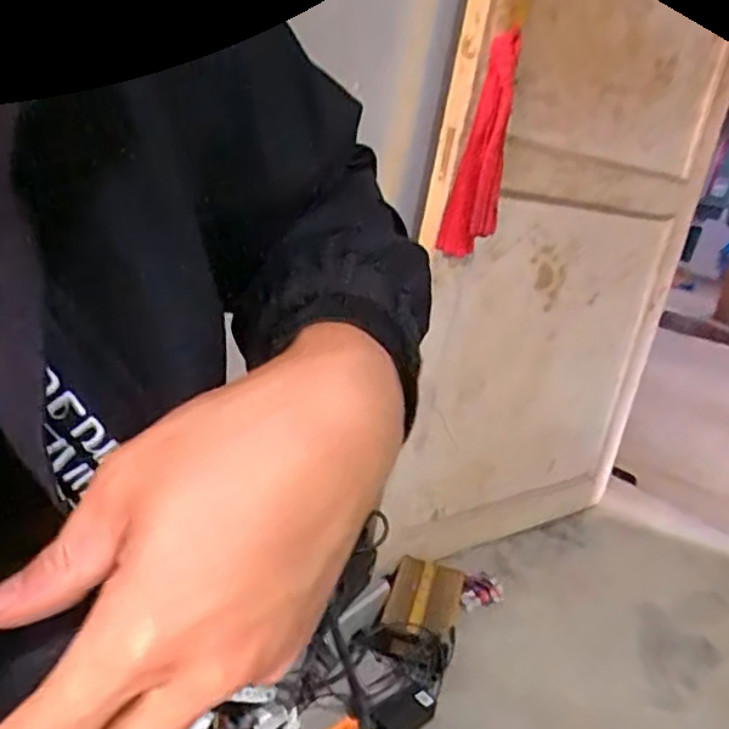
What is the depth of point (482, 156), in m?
1.11
